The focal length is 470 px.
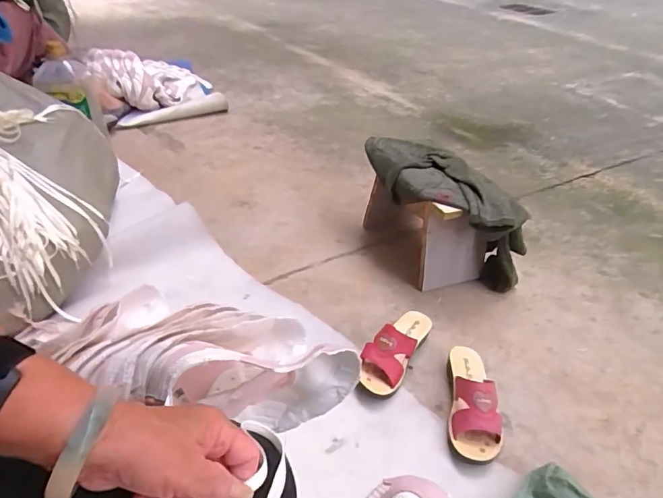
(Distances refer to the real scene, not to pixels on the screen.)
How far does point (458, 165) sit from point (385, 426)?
577 millimetres

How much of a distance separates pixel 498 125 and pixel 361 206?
1.040 metres

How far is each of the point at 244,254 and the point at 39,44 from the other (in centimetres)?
97.0

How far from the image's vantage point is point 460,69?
2.656 meters

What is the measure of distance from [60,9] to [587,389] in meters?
1.879

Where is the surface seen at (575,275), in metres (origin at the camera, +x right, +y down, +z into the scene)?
(0.609, 0.067, 1.165)

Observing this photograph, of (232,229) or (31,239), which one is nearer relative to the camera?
(31,239)

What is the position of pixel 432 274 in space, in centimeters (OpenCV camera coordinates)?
(23.1, 5.8, 106.3)

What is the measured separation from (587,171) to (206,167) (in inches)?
50.92

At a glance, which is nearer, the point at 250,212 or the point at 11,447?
the point at 11,447

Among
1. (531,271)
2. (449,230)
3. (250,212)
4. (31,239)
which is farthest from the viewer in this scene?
(250,212)

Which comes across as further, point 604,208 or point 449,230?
point 604,208

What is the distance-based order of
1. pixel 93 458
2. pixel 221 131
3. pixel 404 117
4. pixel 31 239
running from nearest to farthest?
pixel 93 458 → pixel 31 239 → pixel 221 131 → pixel 404 117

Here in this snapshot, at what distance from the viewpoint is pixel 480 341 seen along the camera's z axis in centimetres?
96.5

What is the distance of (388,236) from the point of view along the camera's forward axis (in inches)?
49.95

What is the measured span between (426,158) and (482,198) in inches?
7.23

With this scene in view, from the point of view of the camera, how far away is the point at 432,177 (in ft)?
3.435

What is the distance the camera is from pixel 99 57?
167.6 cm

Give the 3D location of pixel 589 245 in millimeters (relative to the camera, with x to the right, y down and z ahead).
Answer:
(703, -10, 1270)

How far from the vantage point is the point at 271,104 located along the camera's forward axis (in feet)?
6.520

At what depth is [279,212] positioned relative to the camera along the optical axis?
4.342ft

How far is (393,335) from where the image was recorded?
0.849 m

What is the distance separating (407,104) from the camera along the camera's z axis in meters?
2.107
